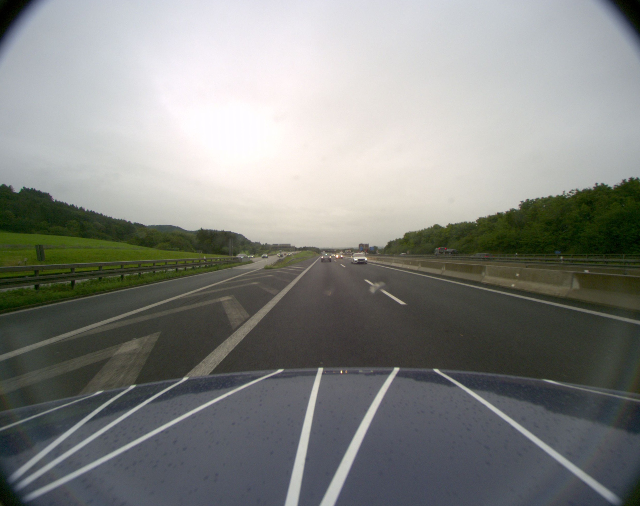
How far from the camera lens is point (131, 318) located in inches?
244

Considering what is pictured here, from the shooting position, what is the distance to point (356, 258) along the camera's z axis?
102ft

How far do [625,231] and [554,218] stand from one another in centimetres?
1378

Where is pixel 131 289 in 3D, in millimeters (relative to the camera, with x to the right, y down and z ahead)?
(-9844, 1743, 11662)

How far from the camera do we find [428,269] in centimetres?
1571

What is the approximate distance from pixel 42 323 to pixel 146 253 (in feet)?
145

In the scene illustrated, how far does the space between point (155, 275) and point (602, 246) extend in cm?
5851

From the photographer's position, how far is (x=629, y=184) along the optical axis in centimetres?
3650

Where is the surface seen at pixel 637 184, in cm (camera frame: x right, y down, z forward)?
(4999, -1117, 3551)

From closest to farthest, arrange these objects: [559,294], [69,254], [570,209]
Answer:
[559,294], [69,254], [570,209]

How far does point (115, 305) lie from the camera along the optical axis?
7986 millimetres

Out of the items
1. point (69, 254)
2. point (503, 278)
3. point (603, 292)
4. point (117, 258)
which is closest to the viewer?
point (603, 292)

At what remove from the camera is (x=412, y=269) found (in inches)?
718

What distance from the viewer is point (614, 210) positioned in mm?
32956

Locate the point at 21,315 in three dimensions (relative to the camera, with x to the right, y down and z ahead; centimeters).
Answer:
(-914, 181, 684)

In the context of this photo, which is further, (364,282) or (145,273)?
(145,273)

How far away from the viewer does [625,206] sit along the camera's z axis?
3234cm

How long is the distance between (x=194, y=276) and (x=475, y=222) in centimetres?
8849

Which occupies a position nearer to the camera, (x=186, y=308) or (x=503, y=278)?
(x=186, y=308)

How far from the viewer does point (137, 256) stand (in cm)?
3822

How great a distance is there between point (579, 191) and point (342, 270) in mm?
54057

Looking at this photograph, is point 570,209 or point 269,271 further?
point 570,209

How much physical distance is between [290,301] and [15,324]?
734 centimetres
